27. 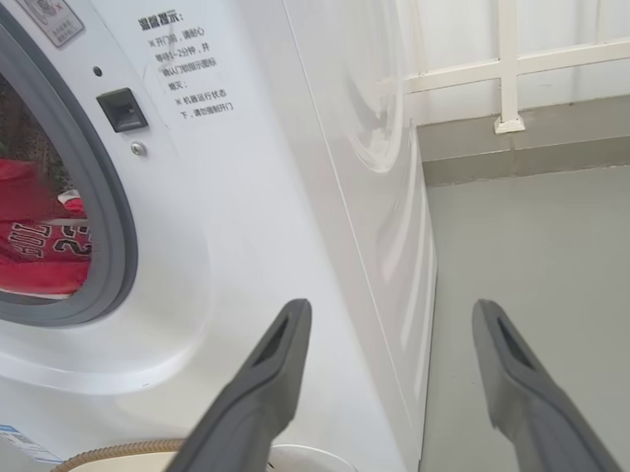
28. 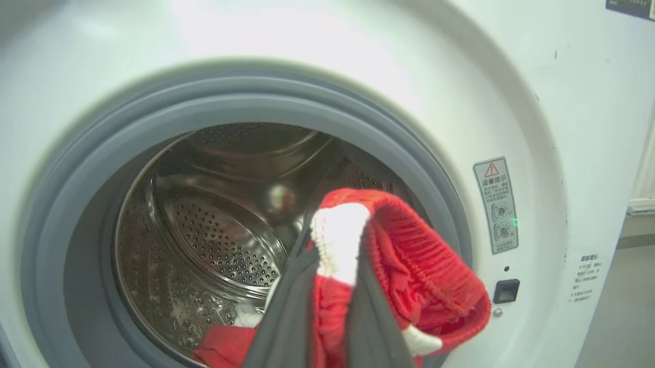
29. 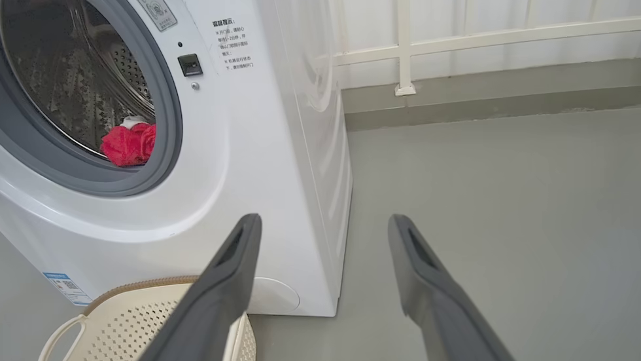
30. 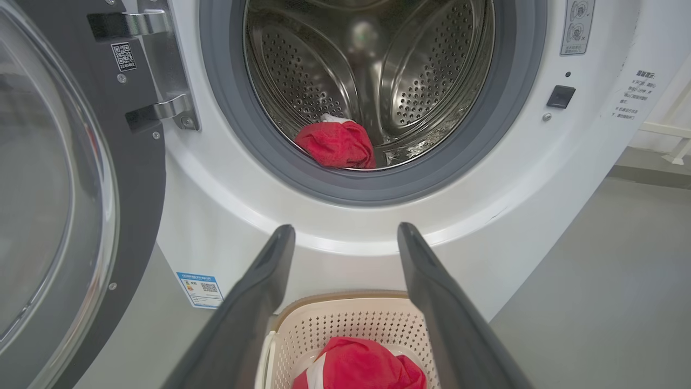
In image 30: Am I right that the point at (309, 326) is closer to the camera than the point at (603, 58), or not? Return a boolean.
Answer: False
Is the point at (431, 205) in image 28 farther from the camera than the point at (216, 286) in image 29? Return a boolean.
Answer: True
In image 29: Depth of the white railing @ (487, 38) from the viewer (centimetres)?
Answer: 102.7 cm.
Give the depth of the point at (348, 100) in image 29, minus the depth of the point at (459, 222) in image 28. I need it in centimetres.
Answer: 100.1 cm.
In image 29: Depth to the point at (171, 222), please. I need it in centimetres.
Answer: 49.0 cm.
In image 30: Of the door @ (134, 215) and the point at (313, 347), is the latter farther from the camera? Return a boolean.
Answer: True
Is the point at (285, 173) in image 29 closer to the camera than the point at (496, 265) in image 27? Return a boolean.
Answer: True
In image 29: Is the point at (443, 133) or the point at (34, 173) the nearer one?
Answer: The point at (34, 173).
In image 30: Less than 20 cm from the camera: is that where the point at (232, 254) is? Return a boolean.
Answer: False
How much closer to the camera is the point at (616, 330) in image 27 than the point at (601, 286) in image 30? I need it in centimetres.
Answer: 11.1 cm.
